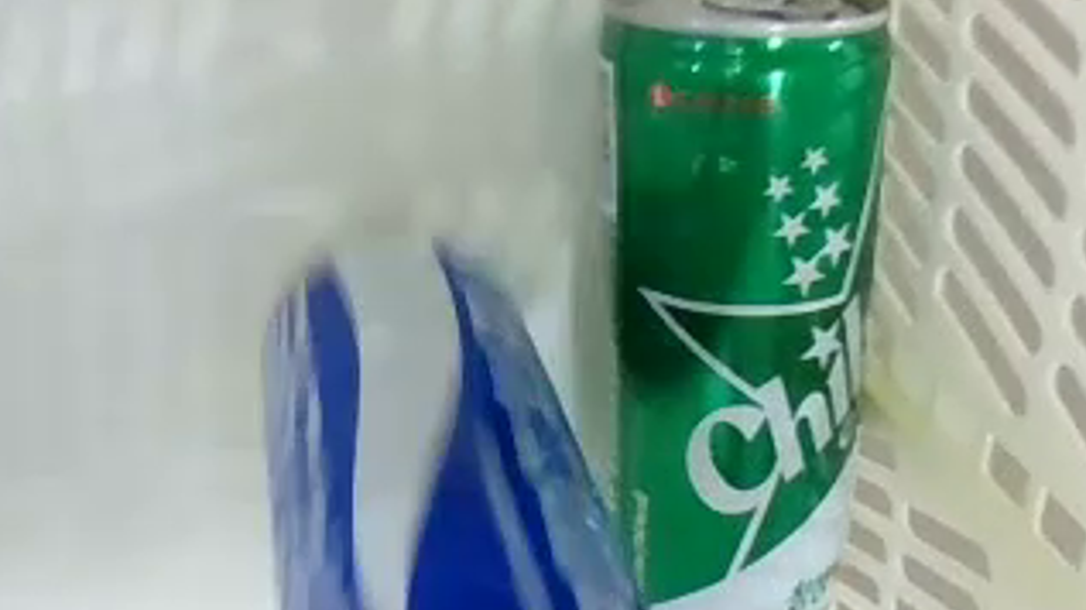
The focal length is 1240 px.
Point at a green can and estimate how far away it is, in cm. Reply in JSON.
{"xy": [748, 77], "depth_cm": 18.7}
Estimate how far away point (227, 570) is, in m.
0.278
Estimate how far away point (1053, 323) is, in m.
0.176
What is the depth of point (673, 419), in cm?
22.4
